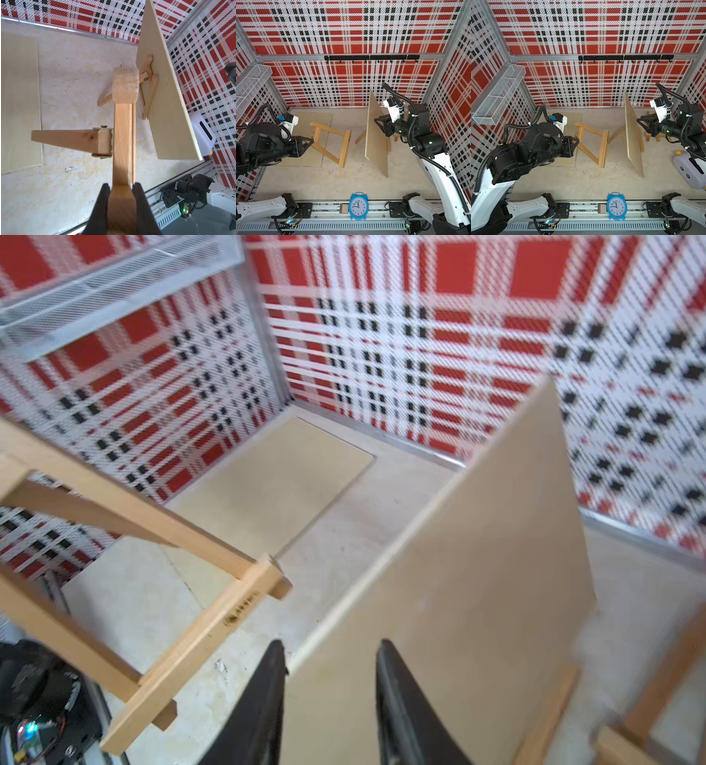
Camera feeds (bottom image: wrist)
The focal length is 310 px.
The thin wooden board located at (476, 571) lies roughly 0.203 m from the fingertips.
